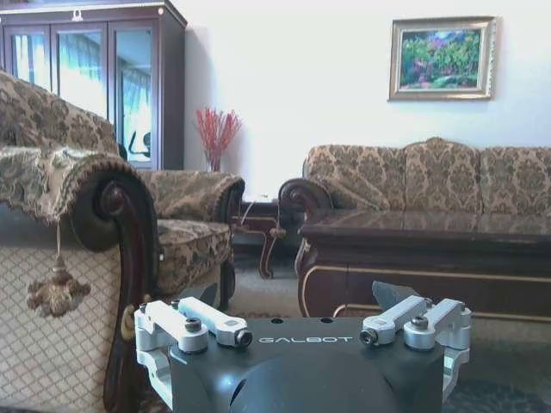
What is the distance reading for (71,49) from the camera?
280.6cm

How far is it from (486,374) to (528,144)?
2.277 metres

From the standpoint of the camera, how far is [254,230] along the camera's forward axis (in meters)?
2.168

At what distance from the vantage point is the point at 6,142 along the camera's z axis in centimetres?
106.0

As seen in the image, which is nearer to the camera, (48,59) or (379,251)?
(379,251)

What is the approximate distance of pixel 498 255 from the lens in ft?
2.533

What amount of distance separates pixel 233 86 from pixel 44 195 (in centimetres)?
262.3

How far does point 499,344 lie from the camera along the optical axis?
133.9 centimetres

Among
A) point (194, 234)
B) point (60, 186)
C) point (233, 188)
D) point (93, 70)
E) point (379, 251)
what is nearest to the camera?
point (60, 186)

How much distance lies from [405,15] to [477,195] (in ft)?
5.173

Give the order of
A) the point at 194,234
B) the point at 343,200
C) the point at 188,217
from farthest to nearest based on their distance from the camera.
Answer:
the point at 343,200 > the point at 188,217 > the point at 194,234

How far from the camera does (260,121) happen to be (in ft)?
9.796

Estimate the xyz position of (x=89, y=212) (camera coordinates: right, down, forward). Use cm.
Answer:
(-37.2, 0.2, 66.8)

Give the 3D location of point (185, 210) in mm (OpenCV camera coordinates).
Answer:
(-398, -4, 1479)

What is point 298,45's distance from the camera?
2897mm

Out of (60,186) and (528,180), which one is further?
(528,180)

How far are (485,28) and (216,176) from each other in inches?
100.52

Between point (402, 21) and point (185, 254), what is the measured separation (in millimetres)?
2732

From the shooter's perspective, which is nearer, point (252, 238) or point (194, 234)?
point (194, 234)

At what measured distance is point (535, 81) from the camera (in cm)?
262.9

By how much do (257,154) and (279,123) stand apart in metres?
0.328

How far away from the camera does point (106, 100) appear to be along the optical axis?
2.773 meters

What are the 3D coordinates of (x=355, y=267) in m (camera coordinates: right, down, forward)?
(0.193, 0.137, 0.829)
